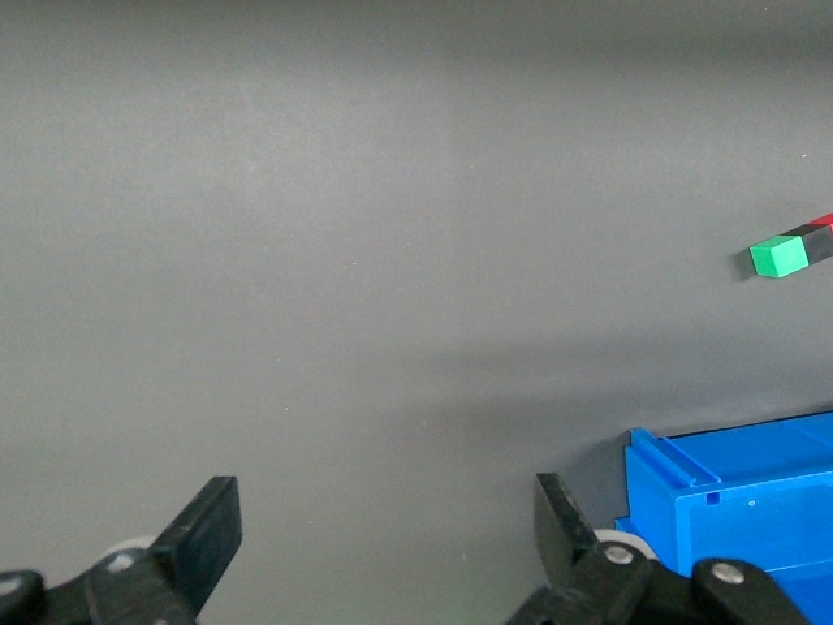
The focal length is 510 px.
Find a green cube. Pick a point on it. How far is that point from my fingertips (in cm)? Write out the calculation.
Where the fingertips would meet: pixel (388, 508), depth ≈ 16.4 cm
Green cube: pixel (778, 257), depth ≈ 55.0 cm
Forward = object depth - fingertip depth = 55.0 - 16.4 = 38.6 cm
Right of the fingertips ≈ 40.5 cm
Down from the fingertips ≈ -12.9 cm
Straight-line distance = sqrt(forward^2 + right^2 + down^2) = sqrt(38.6^2 + 40.5^2 + (-12.9)^2) = 57.4 cm
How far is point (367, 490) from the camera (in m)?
0.602
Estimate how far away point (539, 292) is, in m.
0.574
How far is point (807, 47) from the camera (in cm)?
54.5
